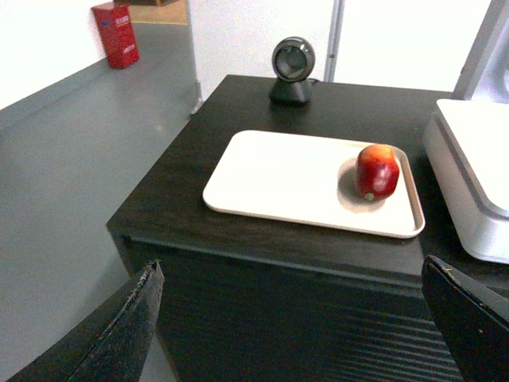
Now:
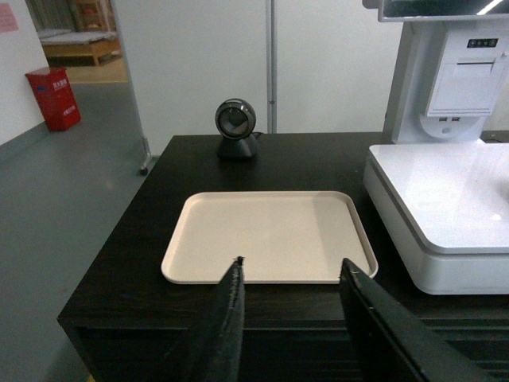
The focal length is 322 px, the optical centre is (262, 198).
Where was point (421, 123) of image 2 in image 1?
[505, 81]
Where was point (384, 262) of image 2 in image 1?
[432, 221]
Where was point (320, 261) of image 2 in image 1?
[363, 210]
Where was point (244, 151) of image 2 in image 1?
[298, 95]
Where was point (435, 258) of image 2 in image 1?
[494, 220]
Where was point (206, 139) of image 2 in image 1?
[260, 81]
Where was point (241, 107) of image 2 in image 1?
[301, 47]
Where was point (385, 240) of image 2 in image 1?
[436, 201]
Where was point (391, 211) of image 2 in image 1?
[450, 169]
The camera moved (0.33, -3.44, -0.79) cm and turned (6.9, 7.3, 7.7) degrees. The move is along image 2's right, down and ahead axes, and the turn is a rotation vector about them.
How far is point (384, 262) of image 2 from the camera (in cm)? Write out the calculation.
In image 1: (432, 221)
Lens distortion: small
With the camera's turn undone = (432, 221) rotated by (-6.9, -7.3, -7.7) degrees = (388, 239)
Shift in y = 239 − 262 = -23 px
Pixels from centre = 239 − 198 = 41 px
Depth = (focal length × move down − pixels from centre × move ahead) ÷ shift = (322 × (-3.44) − 41 × (-0.79)) ÷ (-23) = (-1107.68 − (-32.39)) ÷ (-23) = -1075.29 ÷ (-23) = 46.8 cm
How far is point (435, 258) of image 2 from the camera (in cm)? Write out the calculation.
In image 1: (494, 220)
Lens distortion: small
With the camera's turn undone = (494, 220) rotated by (-6.9, -7.3, -7.7) degrees = (442, 229)
Shift in y = 229 − 258 = -29 px
Pixels from centre = 229 − 198 = 31 px
Depth = (focal length × move down − pixels from centre × move ahead) ÷ shift = (322 × (-3.44) − 31 × (-0.79)) ÷ (-29) = (-1107.68 − (-24.49)) ÷ (-29) = -1083.19 ÷ (-29) = 37.4 cm
